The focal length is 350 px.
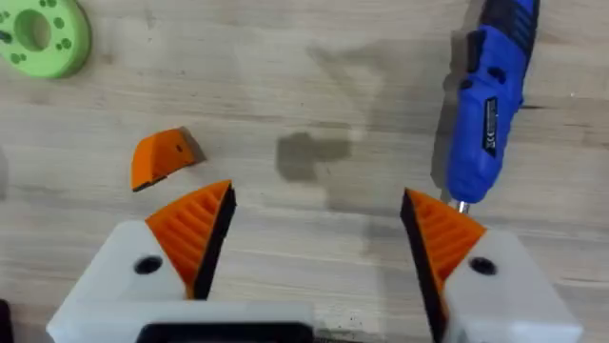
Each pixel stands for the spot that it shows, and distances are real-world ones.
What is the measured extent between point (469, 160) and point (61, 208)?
438 millimetres

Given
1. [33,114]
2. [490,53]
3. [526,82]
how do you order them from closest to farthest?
[490,53]
[526,82]
[33,114]

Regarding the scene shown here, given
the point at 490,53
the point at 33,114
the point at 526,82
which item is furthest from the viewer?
the point at 33,114

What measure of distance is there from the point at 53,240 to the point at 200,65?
0.275m

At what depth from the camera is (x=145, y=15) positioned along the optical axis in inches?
13.47

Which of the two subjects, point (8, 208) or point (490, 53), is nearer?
point (490, 53)

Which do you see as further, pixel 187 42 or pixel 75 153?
pixel 75 153

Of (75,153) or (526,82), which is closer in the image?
(526,82)

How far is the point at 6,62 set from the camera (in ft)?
1.195

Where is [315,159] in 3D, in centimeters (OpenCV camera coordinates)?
(0.7, -0.7, 36.2)

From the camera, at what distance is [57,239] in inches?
16.04

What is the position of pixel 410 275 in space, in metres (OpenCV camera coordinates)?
(0.112, 0.120, 0.382)

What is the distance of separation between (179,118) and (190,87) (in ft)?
0.116

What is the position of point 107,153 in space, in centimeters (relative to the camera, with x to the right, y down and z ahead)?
(-21.9, -1.4, 37.8)

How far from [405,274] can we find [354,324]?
8.5 cm

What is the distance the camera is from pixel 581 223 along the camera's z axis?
354 mm

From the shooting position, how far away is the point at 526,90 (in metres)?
0.330

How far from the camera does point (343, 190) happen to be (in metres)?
0.367

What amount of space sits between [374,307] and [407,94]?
0.237 meters

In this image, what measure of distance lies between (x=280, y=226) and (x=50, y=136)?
0.269 metres

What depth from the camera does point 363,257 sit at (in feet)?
1.253

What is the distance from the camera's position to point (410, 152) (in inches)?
13.87

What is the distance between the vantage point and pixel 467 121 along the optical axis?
0.305 meters
